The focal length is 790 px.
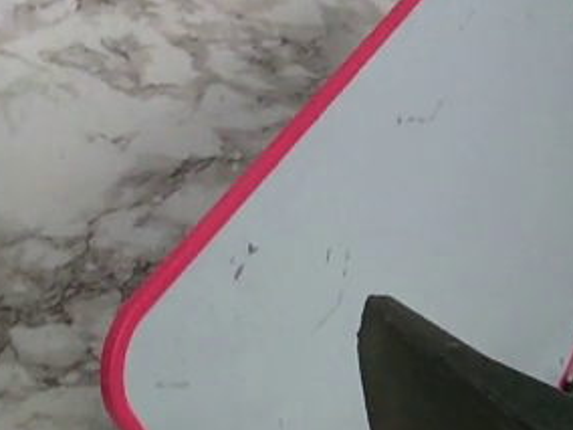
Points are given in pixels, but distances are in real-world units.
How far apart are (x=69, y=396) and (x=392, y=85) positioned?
221 mm

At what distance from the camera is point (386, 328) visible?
13.6 cm

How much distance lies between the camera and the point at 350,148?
1.055 feet

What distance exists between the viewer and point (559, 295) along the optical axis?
52.9cm

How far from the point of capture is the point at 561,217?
519mm

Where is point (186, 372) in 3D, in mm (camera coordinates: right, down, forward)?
(-32, 51, 253)

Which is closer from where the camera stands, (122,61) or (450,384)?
(450,384)

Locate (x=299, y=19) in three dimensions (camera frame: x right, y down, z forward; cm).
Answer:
(0.8, -13.9, 57.0)

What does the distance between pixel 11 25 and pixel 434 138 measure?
0.830ft

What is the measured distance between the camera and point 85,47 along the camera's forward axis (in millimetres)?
472

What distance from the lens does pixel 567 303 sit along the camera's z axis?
1.790 ft

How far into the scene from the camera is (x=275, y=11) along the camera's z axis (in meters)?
0.561

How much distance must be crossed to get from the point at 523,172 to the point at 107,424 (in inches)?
10.48

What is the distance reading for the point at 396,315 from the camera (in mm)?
139

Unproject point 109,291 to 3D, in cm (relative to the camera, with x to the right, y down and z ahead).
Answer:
(-9.7, 4.2, 42.7)

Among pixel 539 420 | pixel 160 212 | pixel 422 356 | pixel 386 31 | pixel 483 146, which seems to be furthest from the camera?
pixel 160 212

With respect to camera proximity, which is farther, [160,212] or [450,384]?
[160,212]

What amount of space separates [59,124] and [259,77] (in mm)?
148

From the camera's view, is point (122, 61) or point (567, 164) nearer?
point (122, 61)

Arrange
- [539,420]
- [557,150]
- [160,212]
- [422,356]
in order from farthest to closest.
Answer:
[557,150] > [160,212] > [422,356] > [539,420]

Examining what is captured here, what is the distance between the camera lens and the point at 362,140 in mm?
328

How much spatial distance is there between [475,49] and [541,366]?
0.214 metres

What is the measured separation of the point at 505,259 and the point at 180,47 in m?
0.236
